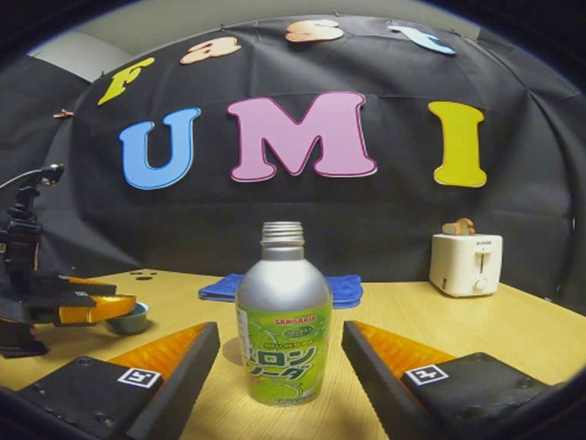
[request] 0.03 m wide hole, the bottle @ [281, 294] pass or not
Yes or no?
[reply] No.
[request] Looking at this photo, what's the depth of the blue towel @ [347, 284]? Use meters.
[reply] Measured from the camera, the blue towel @ [347, 284] is 0.503 m away.
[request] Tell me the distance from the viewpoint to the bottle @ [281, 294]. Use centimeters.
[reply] Looking through the camera, the bottle @ [281, 294] is about 14.7 cm away.
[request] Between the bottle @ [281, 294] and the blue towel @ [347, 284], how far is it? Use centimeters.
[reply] The bottle @ [281, 294] lies at a distance from the blue towel @ [347, 284] of about 39.3 cm.
